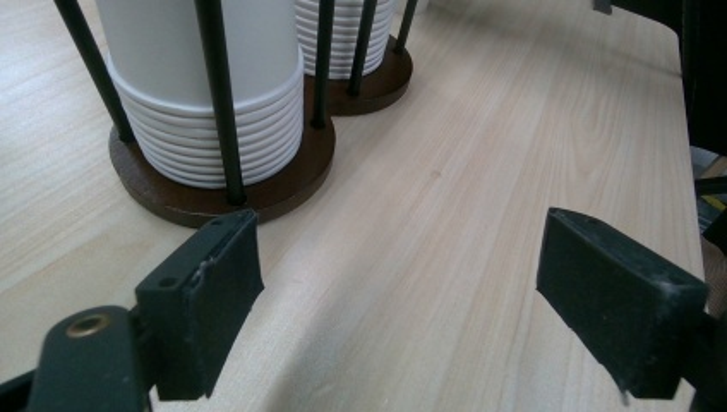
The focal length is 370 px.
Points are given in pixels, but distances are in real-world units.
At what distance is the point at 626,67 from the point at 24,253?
0.451 metres

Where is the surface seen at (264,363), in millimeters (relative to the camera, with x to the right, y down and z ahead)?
(-36, 57, 134)

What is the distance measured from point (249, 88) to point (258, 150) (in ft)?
0.096

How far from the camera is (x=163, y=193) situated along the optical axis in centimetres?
16.0

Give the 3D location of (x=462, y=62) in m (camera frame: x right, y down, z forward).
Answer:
(0.078, -0.115, 0.296)

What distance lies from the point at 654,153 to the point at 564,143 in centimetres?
7.2

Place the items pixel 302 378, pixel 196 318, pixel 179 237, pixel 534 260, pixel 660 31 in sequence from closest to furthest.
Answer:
pixel 196 318
pixel 302 378
pixel 179 237
pixel 534 260
pixel 660 31

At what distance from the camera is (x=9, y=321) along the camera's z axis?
0.127m

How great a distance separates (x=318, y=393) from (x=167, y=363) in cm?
7.8

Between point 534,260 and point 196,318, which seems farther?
point 534,260

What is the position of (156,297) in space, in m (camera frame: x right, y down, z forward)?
(-0.035, 0.015, 0.062)

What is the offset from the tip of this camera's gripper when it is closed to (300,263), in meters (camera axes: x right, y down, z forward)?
(-0.037, 0.017, 0.048)

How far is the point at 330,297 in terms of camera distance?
0.154 metres

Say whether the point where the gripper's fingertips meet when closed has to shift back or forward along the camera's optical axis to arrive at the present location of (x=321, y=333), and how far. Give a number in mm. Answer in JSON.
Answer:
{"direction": "forward", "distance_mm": 31}

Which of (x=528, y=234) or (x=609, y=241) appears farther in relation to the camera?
(x=528, y=234)

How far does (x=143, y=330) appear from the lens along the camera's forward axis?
6.4cm

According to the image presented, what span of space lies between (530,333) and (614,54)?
328mm

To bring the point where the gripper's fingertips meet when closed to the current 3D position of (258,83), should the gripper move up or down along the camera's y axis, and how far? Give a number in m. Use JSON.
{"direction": "up", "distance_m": 0.052}

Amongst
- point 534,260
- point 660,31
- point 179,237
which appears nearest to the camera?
point 179,237

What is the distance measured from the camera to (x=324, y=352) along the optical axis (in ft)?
0.460

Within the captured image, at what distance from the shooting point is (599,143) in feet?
0.855

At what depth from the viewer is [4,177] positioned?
16.2cm

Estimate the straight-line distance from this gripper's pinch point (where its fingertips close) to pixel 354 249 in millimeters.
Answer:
60

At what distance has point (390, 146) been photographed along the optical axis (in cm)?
21.9

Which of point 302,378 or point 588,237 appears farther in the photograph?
point 302,378

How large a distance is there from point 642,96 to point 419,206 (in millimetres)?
257

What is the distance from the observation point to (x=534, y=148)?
0.244m
